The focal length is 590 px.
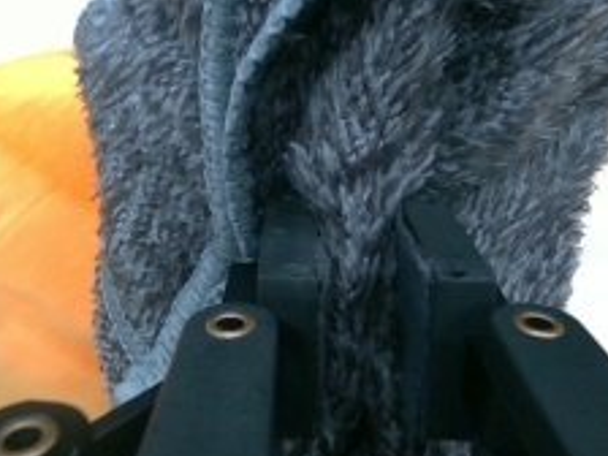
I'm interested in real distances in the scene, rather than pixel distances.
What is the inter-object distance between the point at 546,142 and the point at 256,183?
5.6 centimetres

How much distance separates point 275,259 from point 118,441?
0.096 feet

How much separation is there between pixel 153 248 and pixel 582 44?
82mm

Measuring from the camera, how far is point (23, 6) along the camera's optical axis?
1.045 feet

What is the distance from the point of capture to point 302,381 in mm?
77

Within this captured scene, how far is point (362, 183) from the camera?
0.091 metres

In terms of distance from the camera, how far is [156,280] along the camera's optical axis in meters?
0.112

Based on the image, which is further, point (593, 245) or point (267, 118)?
point (593, 245)

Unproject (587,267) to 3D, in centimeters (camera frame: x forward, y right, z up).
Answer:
(25.9, 12.3, -1.7)

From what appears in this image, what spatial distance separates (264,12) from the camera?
8.6cm

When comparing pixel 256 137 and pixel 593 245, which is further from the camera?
pixel 593 245

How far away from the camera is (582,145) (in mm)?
114

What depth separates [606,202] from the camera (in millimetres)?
276

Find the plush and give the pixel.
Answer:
(12,204)

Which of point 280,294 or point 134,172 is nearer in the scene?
point 280,294

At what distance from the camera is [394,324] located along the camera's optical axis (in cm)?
9.3

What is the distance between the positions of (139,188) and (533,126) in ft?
0.233

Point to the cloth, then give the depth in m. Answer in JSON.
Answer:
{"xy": [405, 31], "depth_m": 0.086}

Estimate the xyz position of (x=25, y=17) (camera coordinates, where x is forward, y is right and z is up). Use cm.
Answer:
(31.4, -15.2, 11.5)
